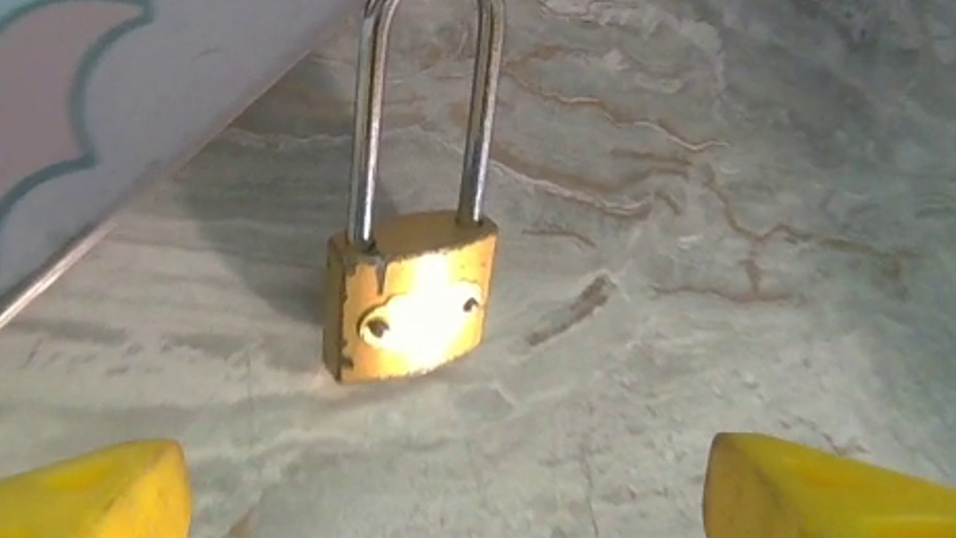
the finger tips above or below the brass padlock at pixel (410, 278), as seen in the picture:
below
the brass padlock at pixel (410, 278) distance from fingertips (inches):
1.8
